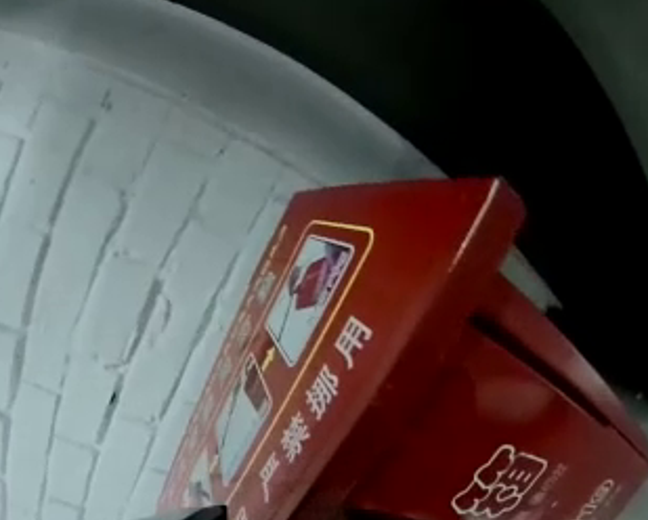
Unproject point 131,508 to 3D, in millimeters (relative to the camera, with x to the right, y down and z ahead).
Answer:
(-282, 341, 309)

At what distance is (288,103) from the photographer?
12.04 inches

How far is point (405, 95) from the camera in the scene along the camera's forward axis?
0.985ft

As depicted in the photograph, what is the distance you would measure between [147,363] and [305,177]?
0.265 metres

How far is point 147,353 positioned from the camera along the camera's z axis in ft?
1.011

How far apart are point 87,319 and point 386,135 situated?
363mm

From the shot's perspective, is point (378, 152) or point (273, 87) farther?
point (378, 152)

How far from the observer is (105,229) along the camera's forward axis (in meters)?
0.286

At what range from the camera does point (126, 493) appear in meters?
0.306

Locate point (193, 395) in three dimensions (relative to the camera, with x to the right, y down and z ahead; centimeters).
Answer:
(-15.4, 15.3, 32.8)

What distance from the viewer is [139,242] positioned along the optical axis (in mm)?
298

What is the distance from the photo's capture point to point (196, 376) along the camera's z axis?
1.075 ft

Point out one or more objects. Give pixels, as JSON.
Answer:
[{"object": "lid", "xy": [342, 323]}]

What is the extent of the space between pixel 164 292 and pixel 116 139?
0.162 meters

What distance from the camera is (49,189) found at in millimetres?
263

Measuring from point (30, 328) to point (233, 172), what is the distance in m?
0.279
